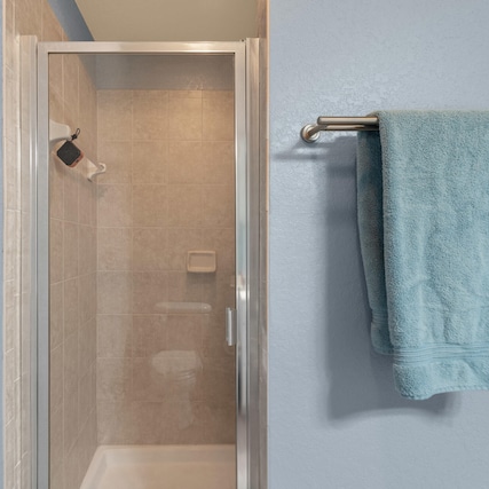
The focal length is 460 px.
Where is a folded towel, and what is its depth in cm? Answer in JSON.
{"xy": [451, 249], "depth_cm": 104.8}
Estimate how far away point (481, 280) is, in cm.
105.6
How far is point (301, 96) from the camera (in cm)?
118.5
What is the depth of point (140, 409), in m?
1.500
